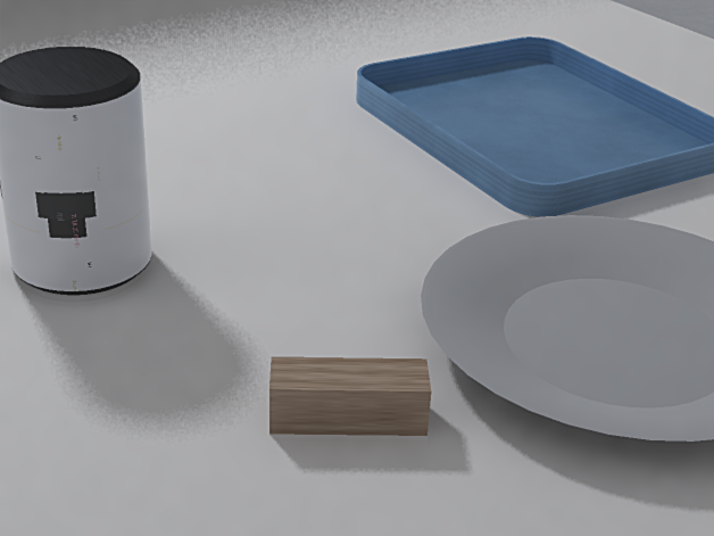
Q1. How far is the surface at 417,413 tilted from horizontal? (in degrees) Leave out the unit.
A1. 90

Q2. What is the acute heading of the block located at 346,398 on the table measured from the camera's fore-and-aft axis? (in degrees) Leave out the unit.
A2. 87

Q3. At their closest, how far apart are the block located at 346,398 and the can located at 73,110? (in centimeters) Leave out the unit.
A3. 12.2

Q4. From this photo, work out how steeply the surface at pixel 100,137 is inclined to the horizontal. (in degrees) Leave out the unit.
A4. 90

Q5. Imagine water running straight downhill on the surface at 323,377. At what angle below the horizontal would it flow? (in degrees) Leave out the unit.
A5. 0

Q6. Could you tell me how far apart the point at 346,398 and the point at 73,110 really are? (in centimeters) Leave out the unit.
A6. 18.7

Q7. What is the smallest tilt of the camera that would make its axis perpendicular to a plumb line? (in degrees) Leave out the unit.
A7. 31

